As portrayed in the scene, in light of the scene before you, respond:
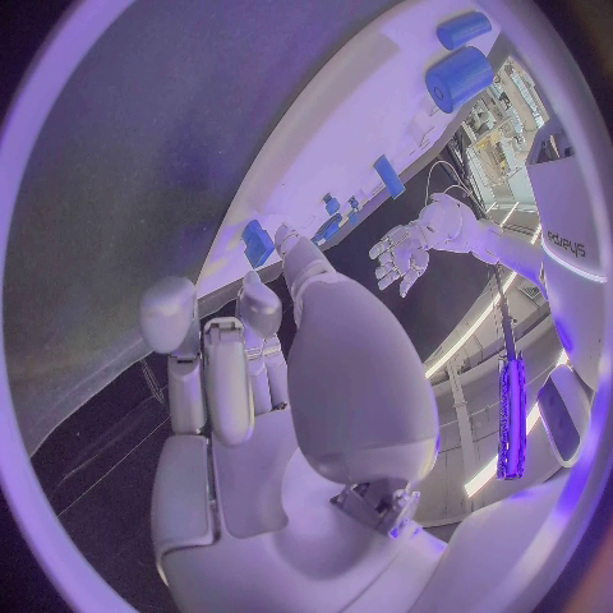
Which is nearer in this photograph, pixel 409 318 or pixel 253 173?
pixel 253 173

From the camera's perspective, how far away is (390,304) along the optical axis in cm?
106.9

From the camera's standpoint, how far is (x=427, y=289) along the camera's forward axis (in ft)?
3.392

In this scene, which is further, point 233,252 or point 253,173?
point 233,252

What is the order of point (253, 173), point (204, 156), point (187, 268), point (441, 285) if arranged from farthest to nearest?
point (441, 285) → point (187, 268) → point (253, 173) → point (204, 156)

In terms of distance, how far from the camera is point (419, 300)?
105.9cm

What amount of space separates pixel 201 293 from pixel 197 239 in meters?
0.077

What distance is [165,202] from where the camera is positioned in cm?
6.1

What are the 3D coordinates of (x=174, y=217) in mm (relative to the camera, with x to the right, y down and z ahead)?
(-67, -38, 72)

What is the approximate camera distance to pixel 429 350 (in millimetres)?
1148

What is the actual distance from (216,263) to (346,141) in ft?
0.431

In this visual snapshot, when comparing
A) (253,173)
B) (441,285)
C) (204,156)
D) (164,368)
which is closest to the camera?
(204,156)

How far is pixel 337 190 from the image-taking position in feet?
0.528

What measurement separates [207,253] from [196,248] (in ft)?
0.053

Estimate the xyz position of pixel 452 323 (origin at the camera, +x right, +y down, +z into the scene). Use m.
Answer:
(1.246, 0.115, 1.085)

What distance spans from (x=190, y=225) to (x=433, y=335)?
60.34 inches

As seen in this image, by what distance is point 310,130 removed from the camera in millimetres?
70

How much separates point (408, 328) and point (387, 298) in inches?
10.66

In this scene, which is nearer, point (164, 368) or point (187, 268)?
point (187, 268)

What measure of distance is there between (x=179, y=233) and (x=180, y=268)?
3.5cm

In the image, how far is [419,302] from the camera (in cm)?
106.1

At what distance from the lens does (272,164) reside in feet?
0.272

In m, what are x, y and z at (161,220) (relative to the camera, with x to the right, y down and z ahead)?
(-0.071, -0.035, 0.066)
